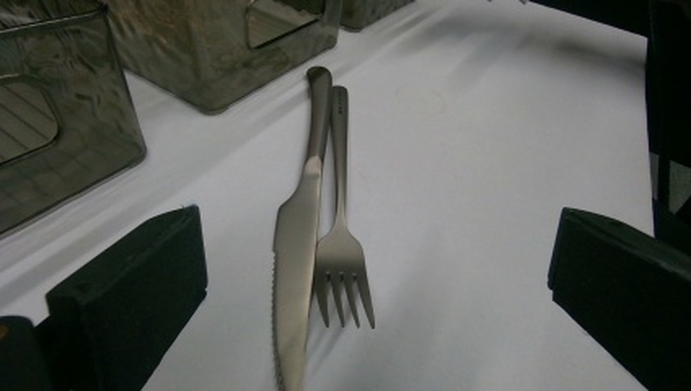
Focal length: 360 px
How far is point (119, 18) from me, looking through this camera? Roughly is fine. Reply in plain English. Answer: The camera depth at point (119, 18) is 21 cm.
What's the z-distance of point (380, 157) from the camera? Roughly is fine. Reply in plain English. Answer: The camera is separated from point (380, 157) by 22 cm.
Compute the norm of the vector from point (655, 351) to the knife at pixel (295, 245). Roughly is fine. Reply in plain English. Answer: Point (655, 351) and the knife at pixel (295, 245) sit about 13 cm from each other.
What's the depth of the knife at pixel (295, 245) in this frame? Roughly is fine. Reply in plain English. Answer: The distance from the camera to the knife at pixel (295, 245) is 17 cm.
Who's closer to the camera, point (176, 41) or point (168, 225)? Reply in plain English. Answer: Out of point (176, 41) and point (168, 225), closest to the camera is point (168, 225).
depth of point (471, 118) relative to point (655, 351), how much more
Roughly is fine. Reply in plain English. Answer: Behind point (655, 351), at a greater camera distance, sits point (471, 118), by 21 cm.
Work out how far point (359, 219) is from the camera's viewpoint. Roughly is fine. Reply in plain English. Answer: Point (359, 219) lies at roughly 19 cm from the camera.
